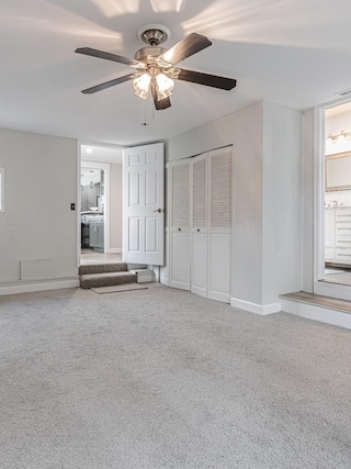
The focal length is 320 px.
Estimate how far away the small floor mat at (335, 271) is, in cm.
506.2
